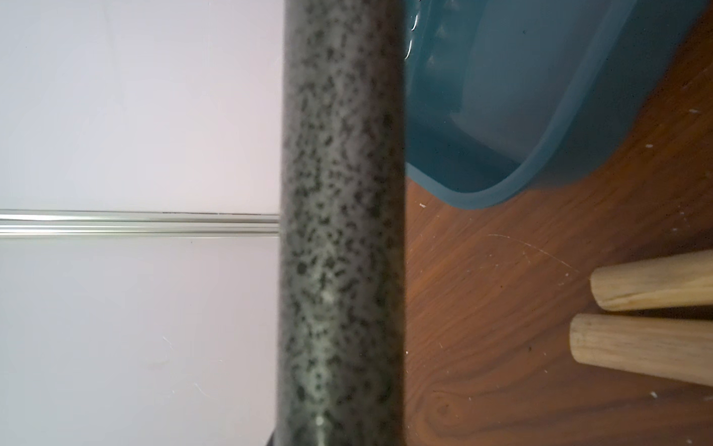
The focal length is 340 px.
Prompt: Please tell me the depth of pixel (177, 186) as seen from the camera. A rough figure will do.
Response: 54 centimetres

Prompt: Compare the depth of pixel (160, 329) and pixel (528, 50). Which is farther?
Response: Pixel (160, 329)

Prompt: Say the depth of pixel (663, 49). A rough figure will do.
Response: 15 centimetres

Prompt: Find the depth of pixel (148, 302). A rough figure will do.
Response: 49 centimetres

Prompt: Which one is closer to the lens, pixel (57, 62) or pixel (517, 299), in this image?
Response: Pixel (517, 299)

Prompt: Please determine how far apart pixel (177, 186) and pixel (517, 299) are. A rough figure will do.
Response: 51 centimetres

